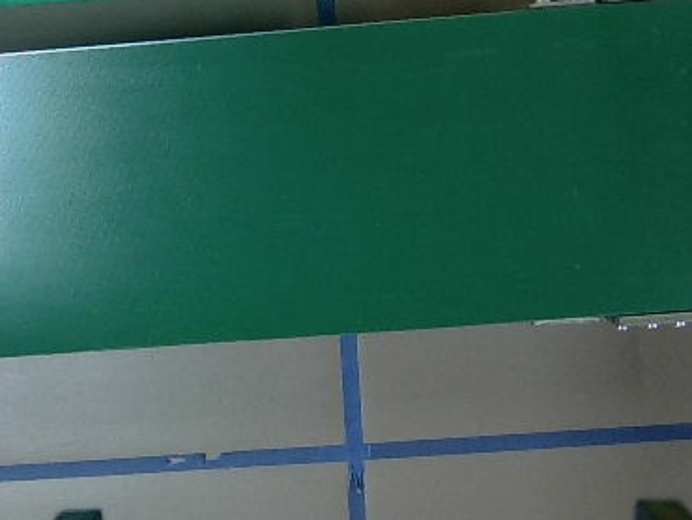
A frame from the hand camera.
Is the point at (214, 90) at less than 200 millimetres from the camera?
no
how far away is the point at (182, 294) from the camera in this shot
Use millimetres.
428 millimetres
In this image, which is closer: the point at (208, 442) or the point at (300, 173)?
the point at (300, 173)
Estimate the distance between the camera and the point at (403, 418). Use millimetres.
517 millimetres
